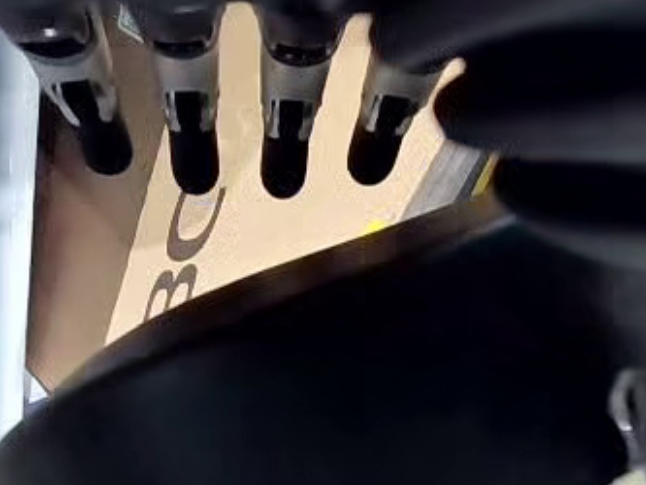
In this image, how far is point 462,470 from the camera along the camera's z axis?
0.351 feet

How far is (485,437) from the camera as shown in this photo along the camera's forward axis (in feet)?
0.358

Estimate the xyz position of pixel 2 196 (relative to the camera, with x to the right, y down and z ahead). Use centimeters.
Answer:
(-17.7, -2.6, 32.7)

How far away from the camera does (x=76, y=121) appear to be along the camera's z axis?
0.134m

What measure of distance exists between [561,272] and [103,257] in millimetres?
296

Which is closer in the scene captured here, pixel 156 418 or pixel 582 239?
pixel 582 239

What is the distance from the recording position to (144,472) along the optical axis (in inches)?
3.87

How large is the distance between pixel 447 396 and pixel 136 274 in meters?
0.268

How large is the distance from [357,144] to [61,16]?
9.3 cm

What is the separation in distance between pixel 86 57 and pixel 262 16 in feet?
0.114

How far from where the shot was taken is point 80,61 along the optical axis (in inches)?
4.56

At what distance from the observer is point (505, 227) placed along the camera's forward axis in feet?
0.385

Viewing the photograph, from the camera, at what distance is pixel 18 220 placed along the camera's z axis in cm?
33.3

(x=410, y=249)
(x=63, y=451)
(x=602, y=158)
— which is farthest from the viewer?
(x=410, y=249)

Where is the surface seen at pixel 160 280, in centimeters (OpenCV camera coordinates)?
(-9.8, 2.2, 35.8)

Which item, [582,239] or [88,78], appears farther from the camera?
[88,78]

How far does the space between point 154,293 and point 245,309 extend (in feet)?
0.882

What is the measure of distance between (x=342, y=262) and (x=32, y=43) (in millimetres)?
68

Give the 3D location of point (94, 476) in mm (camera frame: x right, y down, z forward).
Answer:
(-40, 41, 98)

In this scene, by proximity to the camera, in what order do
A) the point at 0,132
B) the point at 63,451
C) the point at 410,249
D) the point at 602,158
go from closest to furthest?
the point at 602,158 < the point at 63,451 < the point at 410,249 < the point at 0,132

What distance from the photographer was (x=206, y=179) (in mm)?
182

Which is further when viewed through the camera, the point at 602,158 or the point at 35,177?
the point at 35,177

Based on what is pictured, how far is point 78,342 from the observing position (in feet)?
1.223
